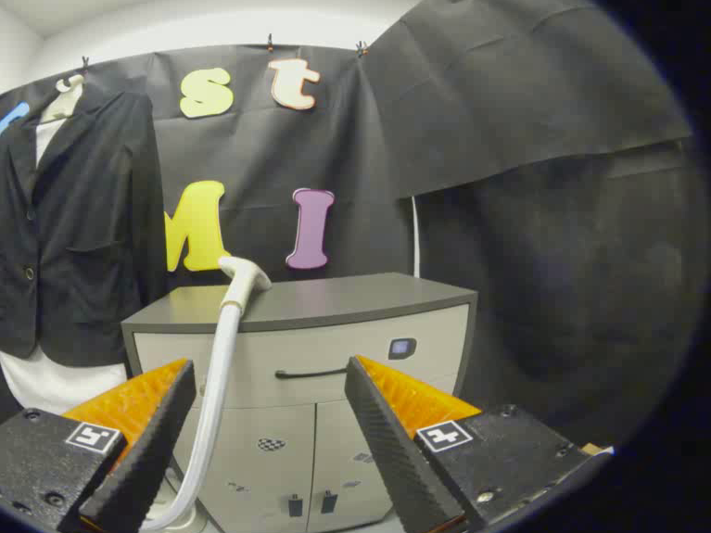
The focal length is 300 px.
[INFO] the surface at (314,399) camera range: 41.1 centimeters.
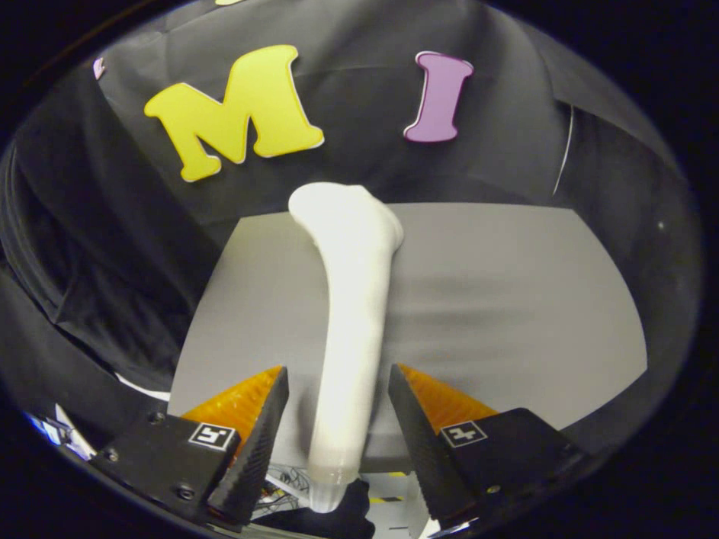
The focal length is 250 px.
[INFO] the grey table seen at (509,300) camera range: 21.1 centimeters.
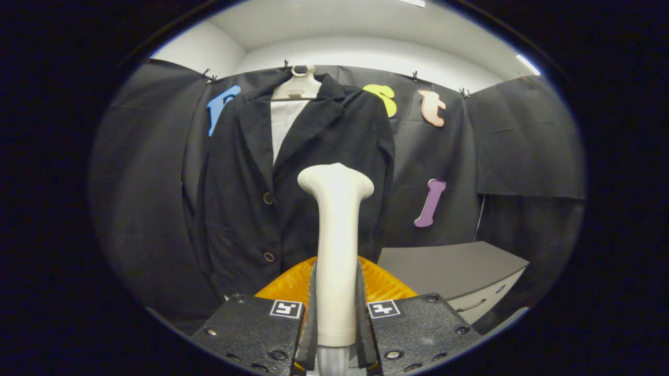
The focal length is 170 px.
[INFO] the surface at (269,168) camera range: 28.3 centimeters.
